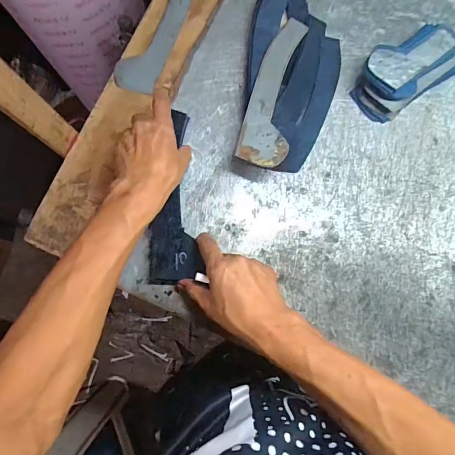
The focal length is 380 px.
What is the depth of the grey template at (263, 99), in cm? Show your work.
Edges: (298, 20), (257, 165)
Real size ≈ 19.6 cm
Apparent size = √((298 - 257)² + (165 - 20)²) = 151 px
Distance = focal length × real size / apparent size = 380 × 19.6 / 151 = 49.3 cm
